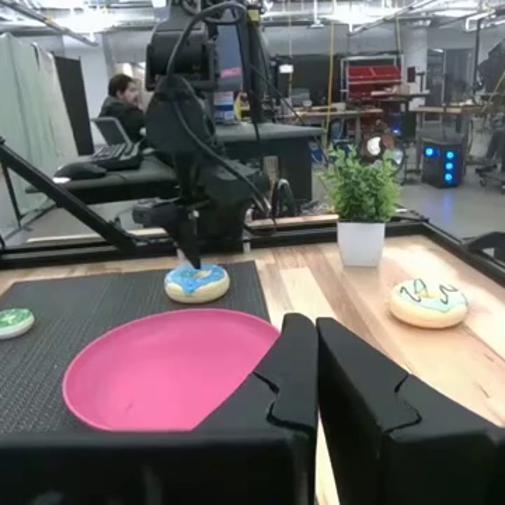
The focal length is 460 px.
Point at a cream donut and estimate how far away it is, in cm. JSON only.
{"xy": [429, 303], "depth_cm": 48.3}
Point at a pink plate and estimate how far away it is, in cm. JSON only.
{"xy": [159, 372], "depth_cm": 41.9}
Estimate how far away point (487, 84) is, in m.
3.687
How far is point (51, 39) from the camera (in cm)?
371.0
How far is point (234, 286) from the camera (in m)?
0.614
